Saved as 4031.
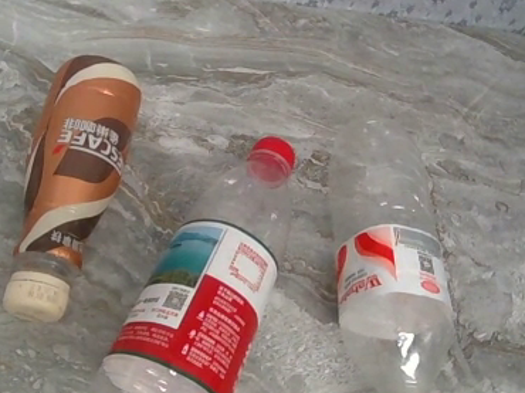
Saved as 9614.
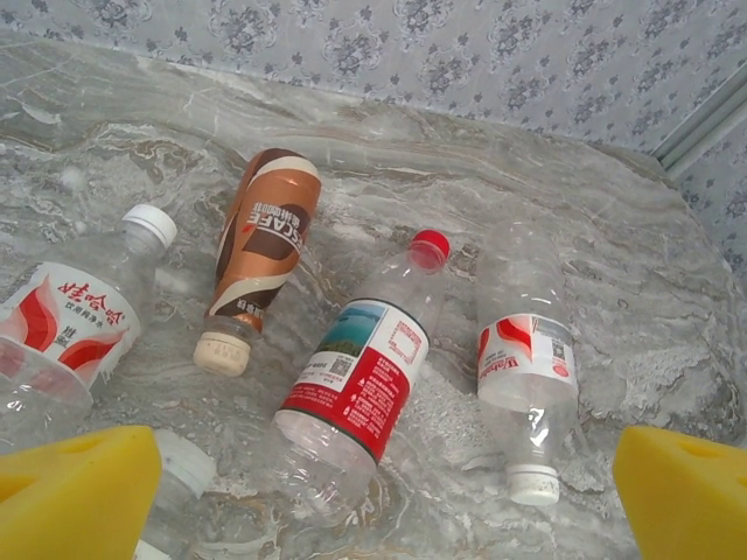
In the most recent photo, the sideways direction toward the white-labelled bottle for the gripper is right.
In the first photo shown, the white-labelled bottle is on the right.
